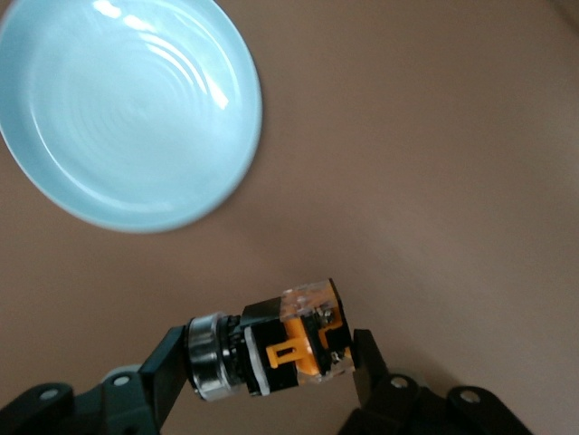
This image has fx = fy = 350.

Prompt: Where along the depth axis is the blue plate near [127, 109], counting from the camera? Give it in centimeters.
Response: Maybe 26.4 cm.

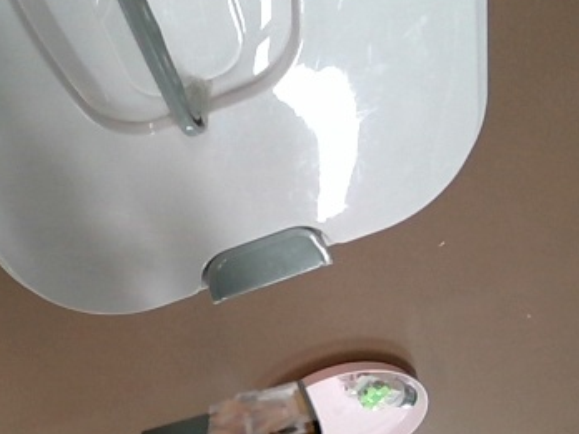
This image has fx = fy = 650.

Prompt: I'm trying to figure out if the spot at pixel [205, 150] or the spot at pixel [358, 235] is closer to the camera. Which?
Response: Looks like the spot at pixel [205, 150].

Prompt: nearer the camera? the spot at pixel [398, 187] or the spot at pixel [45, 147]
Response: the spot at pixel [45, 147]

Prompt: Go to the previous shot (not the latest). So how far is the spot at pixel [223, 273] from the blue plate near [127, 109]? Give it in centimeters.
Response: About 15.0 cm, straight-line.

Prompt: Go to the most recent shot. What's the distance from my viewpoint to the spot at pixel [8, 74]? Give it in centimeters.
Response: 23.6 cm or so.

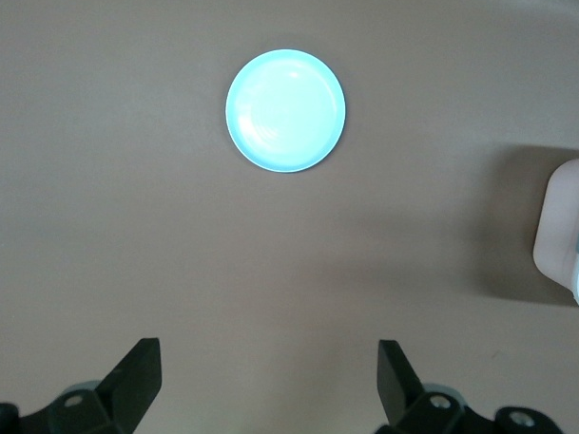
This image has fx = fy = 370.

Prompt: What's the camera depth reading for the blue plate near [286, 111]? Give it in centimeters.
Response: That's 58.8 cm.

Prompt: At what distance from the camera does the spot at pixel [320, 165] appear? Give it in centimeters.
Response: About 60.2 cm.

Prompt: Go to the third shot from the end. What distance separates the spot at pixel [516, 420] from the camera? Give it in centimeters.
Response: I'd estimate 9.3 cm.

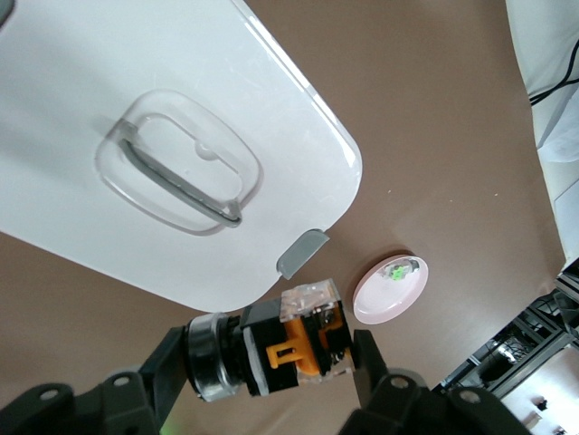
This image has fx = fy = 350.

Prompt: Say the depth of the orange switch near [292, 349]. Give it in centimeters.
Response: Around 13.5 cm.

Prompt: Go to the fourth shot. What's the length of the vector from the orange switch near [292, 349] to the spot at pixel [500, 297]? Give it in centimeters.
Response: Somewhere around 105.4 cm.

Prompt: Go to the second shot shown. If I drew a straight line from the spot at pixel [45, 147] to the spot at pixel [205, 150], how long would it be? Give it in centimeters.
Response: It's about 6.6 cm.

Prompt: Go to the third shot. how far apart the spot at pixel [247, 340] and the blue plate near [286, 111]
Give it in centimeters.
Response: About 39.8 cm, straight-line.

